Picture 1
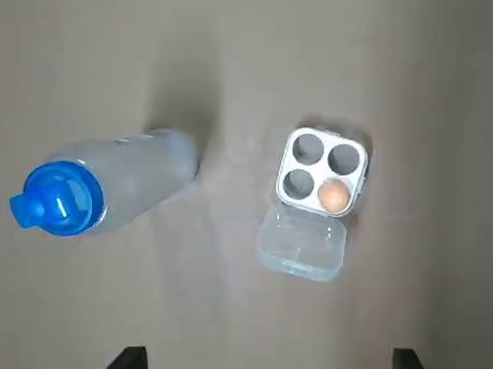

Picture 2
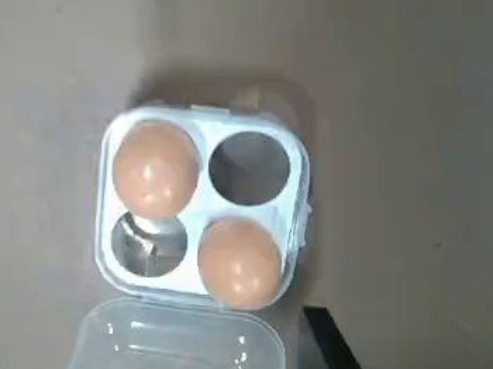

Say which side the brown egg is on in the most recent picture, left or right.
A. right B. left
B. left
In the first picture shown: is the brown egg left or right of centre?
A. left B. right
B. right
